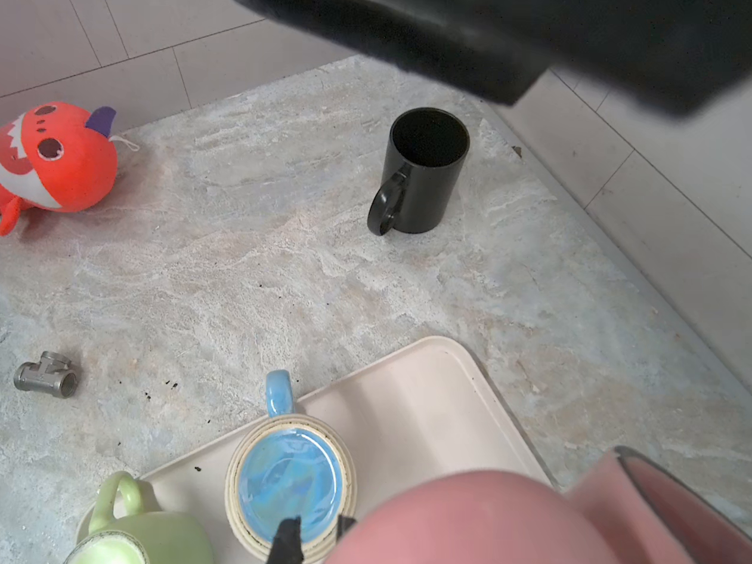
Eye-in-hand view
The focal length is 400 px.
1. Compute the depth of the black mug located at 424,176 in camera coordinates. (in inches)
About 15.4 in
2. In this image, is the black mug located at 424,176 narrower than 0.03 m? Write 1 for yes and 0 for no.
0
